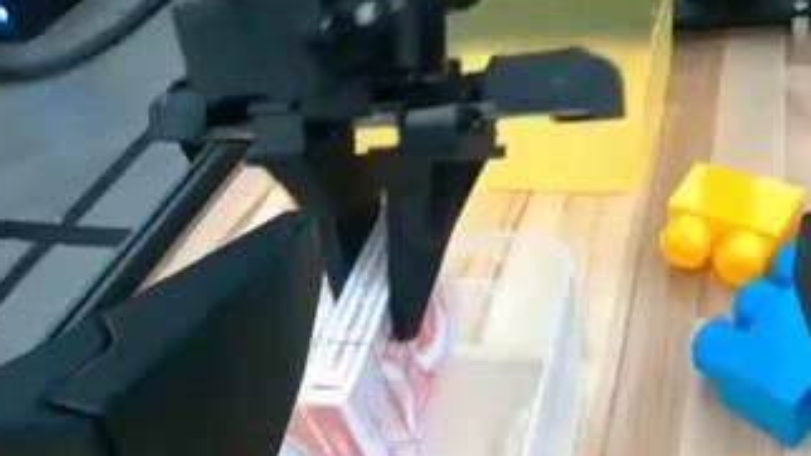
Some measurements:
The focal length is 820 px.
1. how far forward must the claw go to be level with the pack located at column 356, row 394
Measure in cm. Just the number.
12.9
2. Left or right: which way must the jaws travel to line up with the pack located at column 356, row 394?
left
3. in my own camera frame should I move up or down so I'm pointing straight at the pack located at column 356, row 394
down
